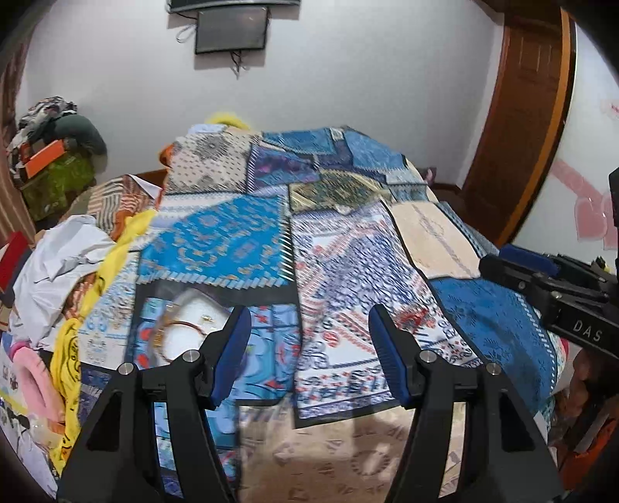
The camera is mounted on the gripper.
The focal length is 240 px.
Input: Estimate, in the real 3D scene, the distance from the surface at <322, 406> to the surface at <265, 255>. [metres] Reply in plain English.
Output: The direct distance between the surface at <322, 406> and the surface at <265, 255> works out to 0.215 m.
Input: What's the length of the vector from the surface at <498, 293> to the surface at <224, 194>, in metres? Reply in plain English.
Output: The straight-line distance between the surface at <498, 293> and the surface at <224, 194> is 0.582 m.
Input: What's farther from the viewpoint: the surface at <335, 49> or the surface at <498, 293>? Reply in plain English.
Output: As for the surface at <335, 49> and the surface at <498, 293>, the farther away is the surface at <335, 49>.
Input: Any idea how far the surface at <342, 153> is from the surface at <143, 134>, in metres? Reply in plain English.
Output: Measured point to point, the surface at <342, 153> and the surface at <143, 134> are 1.281 m apart.
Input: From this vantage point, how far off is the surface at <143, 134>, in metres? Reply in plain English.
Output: From the viewpoint of this photo, the surface at <143, 134> is 1.093 m away.
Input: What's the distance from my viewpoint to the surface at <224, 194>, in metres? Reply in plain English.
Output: The surface at <224, 194> is at a depth of 0.535 m.
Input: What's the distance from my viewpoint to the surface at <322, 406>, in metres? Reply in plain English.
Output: The surface at <322, 406> appears at a camera distance of 0.148 m.
